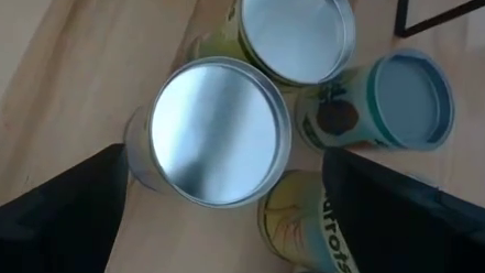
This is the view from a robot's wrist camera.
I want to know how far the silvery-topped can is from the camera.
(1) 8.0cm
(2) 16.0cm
2
